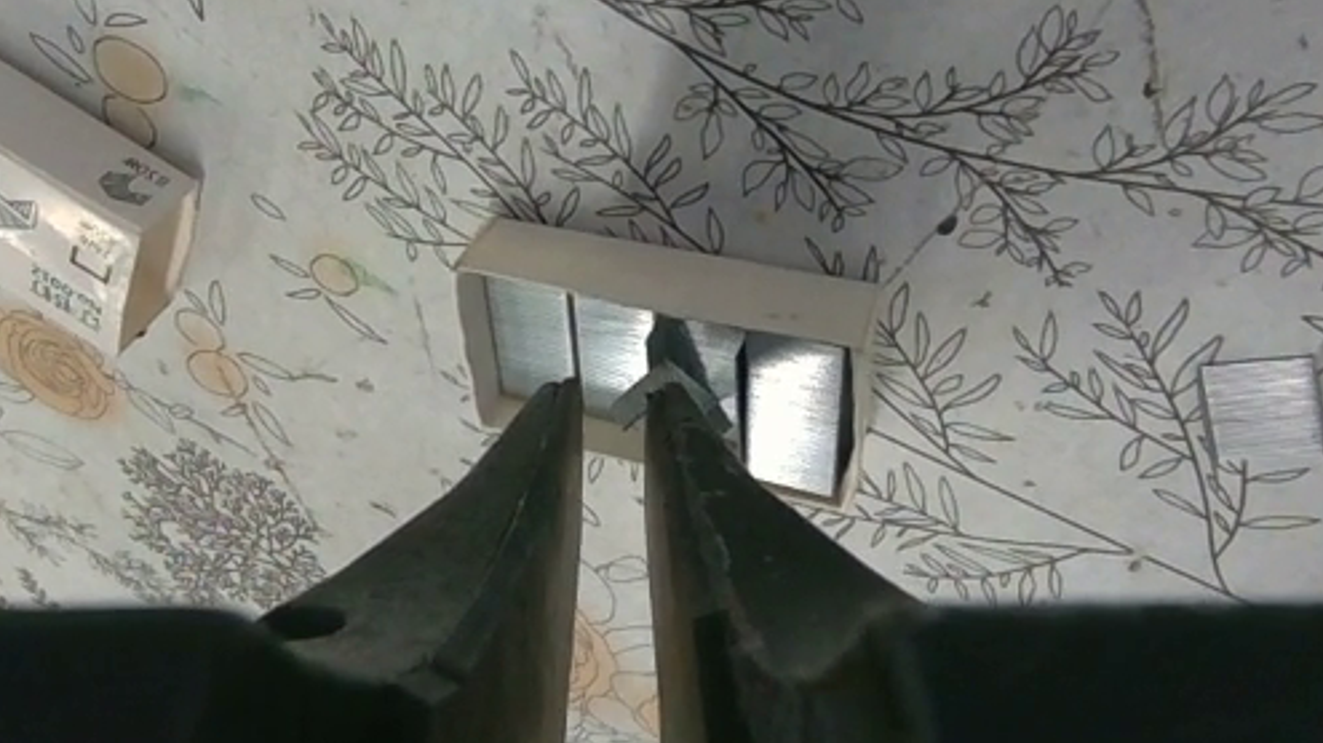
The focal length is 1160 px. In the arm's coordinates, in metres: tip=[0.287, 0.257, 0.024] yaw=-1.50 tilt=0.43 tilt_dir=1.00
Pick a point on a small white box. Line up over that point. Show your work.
Small white box: pixel (12, 180)
Going straight down, the gripper lands at: (630, 365)
Gap right in the picture ≈ -0.095 m
Gap up in the picture ≈ 0.013 m
Picture right, in the arm's axes = (cos(yaw), sin(yaw)) = (cos(-1.50), sin(-1.50)) = (0.071, -0.997)
Picture up, in the arm's axes = (-sin(yaw), cos(yaw)) = (0.997, 0.071)
Move = gap right · picture right + gap up · picture up = -0.095 · (0.071, -0.997) + 0.013 · (0.997, 0.071) = (0.006, 0.096) m
New position = tip + move = (0.287, 0.257) + (0.006, 0.096) = (0.293, 0.353) m
Length of the move = √(0.006² + 0.096²) = 0.096 m
Already lined up (within 0.02 m)? 0.096 ≥ 0.02, so no
